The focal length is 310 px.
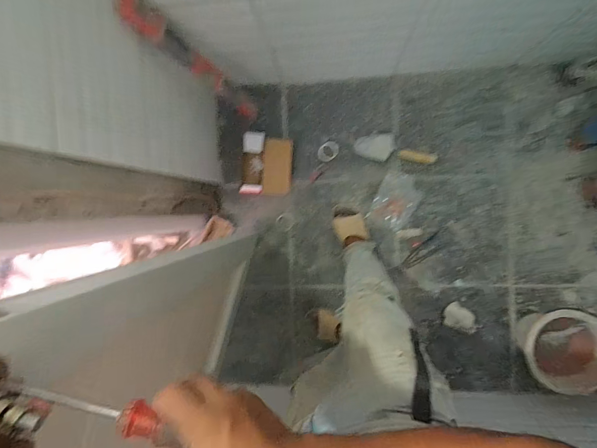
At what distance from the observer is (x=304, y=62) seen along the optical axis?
100.0 cm

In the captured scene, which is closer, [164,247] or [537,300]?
[537,300]

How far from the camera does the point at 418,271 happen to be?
102.1 cm

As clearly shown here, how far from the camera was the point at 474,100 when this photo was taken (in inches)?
38.05

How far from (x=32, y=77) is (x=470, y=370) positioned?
1.236 meters

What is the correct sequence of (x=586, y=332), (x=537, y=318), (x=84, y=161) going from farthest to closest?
1. (x=537, y=318)
2. (x=586, y=332)
3. (x=84, y=161)

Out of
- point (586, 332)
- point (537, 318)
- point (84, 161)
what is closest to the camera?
point (84, 161)

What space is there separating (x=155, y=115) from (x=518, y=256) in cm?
107.2

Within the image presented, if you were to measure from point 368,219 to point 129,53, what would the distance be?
794 mm

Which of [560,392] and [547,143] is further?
[547,143]

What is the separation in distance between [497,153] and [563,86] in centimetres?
26.9

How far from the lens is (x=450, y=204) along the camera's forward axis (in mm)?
1003

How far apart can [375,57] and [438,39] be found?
0.180 m

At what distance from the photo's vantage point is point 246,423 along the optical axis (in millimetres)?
237

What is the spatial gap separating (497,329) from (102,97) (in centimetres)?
119.0

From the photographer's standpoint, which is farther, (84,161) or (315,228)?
(315,228)

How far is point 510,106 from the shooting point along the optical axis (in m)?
0.958

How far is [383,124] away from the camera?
3.284 feet

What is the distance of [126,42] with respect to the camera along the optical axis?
63.7 centimetres

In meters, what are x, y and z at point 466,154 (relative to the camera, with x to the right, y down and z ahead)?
(0.541, -0.223, 0.995)

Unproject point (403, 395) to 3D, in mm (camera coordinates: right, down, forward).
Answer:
(148, 242, 437)

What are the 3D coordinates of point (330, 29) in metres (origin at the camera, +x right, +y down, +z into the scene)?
(0.097, -0.596, 0.948)

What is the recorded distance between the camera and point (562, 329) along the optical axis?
879 millimetres
